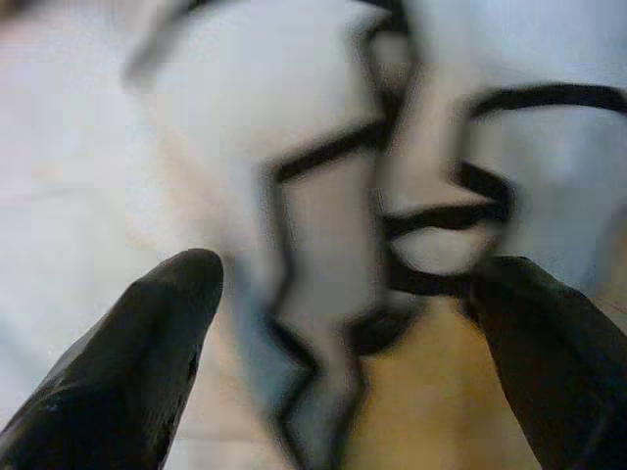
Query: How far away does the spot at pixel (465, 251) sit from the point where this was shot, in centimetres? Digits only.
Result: 10.3
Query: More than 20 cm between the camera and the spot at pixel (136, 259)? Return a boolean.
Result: false
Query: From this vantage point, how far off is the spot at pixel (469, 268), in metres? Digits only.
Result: 0.103
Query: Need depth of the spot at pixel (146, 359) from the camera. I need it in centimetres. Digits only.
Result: 6.2
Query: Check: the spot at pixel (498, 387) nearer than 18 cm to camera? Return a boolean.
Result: true
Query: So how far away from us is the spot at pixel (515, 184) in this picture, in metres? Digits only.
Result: 0.100
